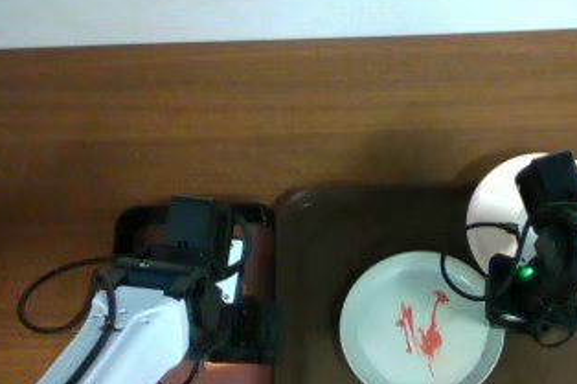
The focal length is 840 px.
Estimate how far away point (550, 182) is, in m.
0.767
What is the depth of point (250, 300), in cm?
82.0
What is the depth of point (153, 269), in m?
0.641
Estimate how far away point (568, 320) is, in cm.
86.1
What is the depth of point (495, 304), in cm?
83.9
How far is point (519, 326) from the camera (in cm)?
86.0
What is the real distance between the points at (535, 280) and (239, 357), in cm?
29.5
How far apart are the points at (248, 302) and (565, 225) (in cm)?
31.5
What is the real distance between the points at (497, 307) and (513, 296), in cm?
2.4
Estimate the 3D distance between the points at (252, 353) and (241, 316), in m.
0.038
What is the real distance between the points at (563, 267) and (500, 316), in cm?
13.8
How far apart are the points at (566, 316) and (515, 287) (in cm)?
6.5
